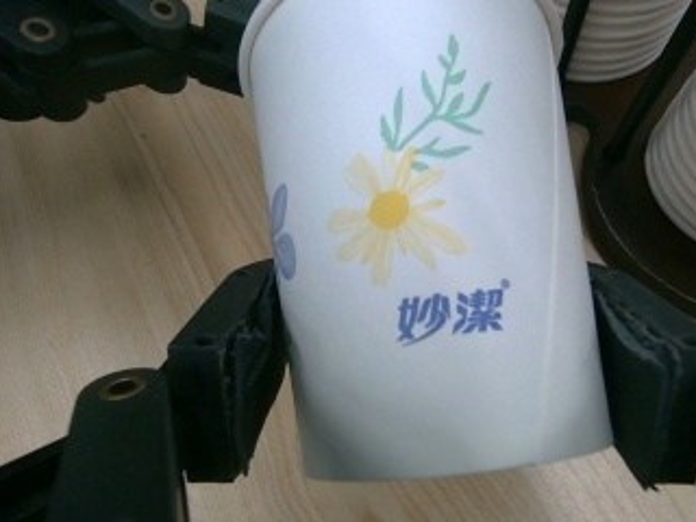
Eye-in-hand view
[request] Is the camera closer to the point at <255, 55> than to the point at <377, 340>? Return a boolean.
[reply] false
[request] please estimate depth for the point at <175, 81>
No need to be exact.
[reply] About 0.11 m.
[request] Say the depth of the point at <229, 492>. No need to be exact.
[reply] Somewhere near 0.16 m.
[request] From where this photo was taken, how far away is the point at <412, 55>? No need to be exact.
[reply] It's about 0.07 m away.
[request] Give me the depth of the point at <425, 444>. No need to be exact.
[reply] It's about 0.07 m away.
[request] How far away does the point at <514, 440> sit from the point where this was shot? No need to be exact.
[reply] Maybe 0.07 m.
